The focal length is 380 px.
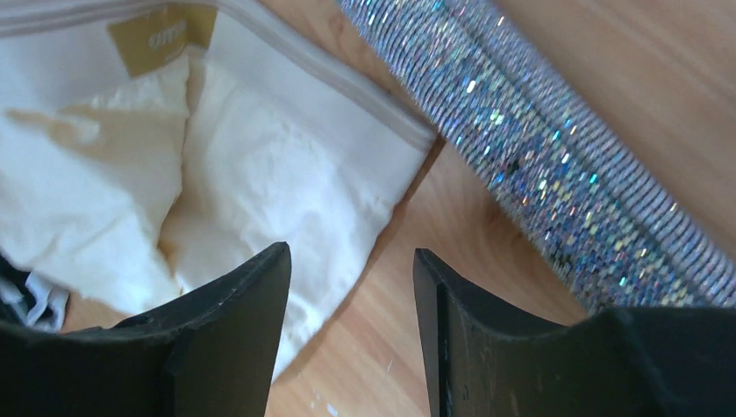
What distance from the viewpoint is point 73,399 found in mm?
45

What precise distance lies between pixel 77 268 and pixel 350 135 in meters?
0.16

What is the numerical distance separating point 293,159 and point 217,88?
0.213 feet

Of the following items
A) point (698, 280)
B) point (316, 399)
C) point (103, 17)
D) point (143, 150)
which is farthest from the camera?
point (316, 399)

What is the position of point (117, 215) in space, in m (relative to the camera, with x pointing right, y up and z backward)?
(-0.123, -0.003, -0.182)

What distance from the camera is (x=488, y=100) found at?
0.11m

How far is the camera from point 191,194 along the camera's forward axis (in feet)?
0.77

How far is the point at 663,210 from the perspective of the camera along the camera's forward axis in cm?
10.0

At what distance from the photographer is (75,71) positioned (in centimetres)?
15.6

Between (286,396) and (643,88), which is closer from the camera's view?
(643,88)

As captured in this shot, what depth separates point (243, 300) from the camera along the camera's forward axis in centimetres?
9.3

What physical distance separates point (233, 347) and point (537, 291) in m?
0.12

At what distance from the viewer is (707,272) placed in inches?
3.74

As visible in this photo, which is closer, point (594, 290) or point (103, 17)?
point (594, 290)

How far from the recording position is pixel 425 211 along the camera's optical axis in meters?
0.17

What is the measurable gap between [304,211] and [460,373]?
0.457 ft

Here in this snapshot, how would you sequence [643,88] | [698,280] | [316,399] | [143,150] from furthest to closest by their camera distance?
[316,399]
[143,150]
[643,88]
[698,280]

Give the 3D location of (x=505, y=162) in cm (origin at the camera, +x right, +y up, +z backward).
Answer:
(4.1, 1.4, -11.2)

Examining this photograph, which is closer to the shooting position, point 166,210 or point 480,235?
point 480,235

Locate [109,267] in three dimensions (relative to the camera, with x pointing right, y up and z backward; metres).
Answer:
(-0.136, -0.031, -0.196)

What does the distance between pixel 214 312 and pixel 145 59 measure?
158mm

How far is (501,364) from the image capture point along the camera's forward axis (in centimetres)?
5.1
